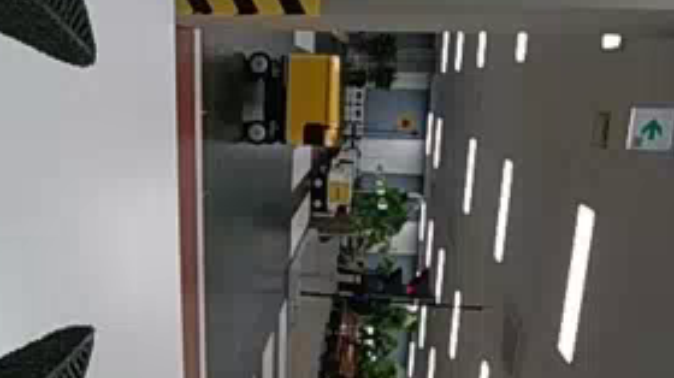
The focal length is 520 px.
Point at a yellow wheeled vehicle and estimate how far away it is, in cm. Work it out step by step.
Location: (302, 114)
Edges: (292, 54), (292, 143)
Apparent size = 143 - 54 = 89 px
Real size ~ 69.4 cm
Depth = focal length * real size / apparent size = 520 * 69.4 / 89 = 405.5 cm
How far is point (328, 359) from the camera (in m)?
8.191
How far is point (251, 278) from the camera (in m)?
4.515
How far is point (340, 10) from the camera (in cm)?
204.1
